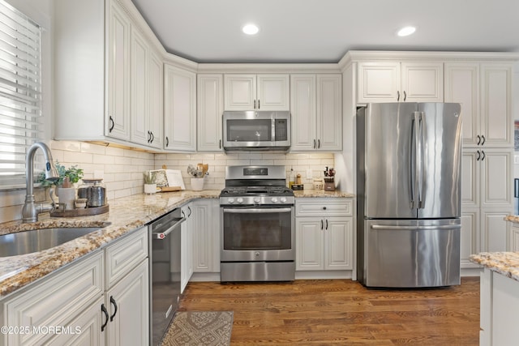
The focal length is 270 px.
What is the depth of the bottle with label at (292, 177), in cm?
351.2
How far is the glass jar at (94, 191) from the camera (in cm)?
164.2
